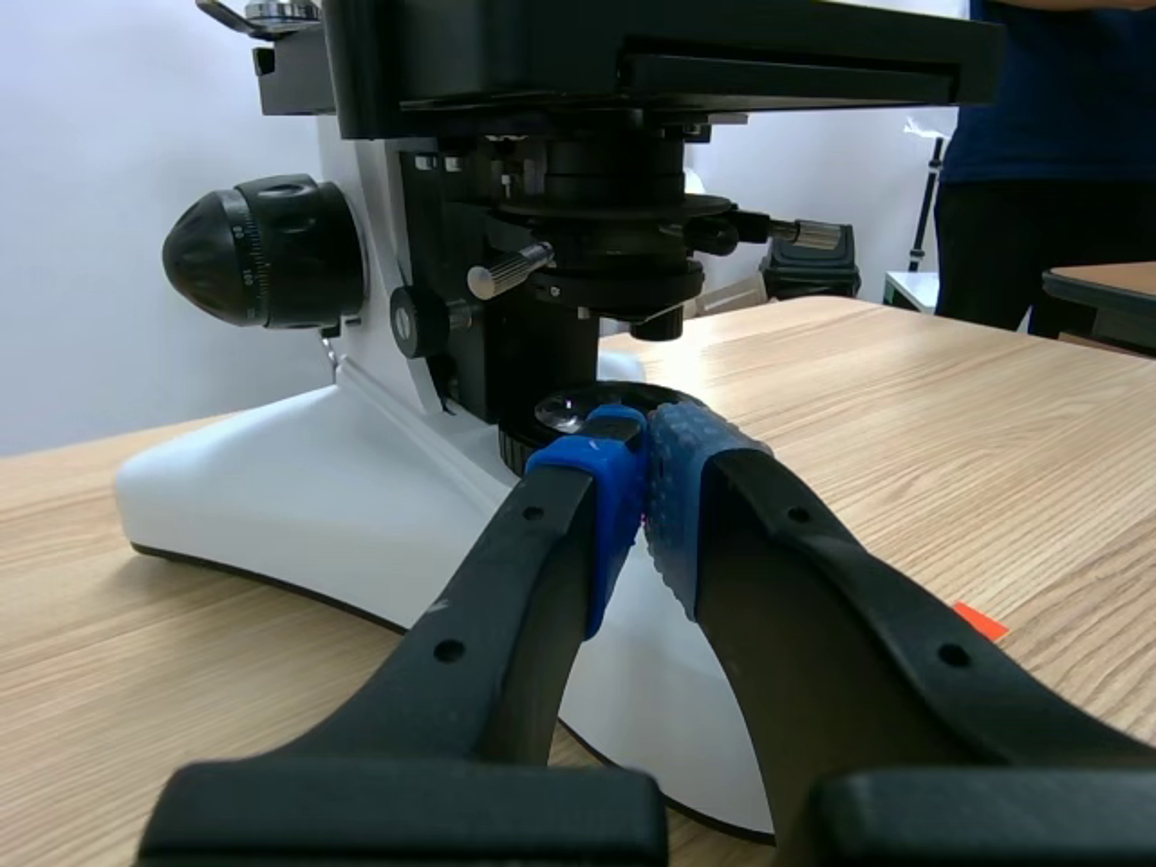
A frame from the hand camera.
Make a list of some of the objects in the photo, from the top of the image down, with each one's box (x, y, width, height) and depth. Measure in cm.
white microscope: [117, 0, 884, 834]; 18.9 cm
orange plastic piece: [954, 601, 56, 40]; 25.0 cm

